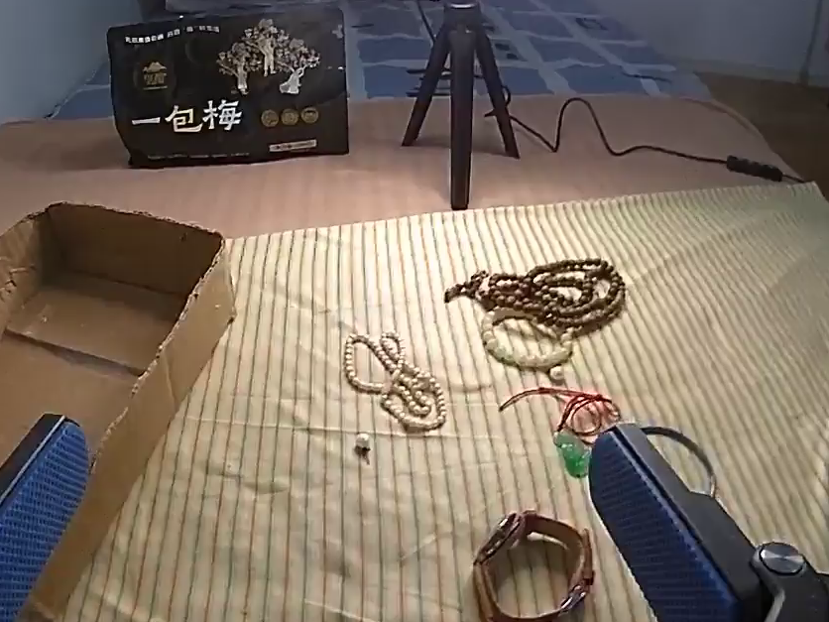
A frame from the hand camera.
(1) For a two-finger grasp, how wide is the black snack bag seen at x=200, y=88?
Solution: 14.5 cm
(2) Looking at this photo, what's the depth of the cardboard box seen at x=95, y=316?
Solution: 40.6 cm
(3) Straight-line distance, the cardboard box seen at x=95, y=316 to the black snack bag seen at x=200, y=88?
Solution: 26.4 cm
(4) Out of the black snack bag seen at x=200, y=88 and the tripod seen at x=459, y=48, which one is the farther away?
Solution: the black snack bag
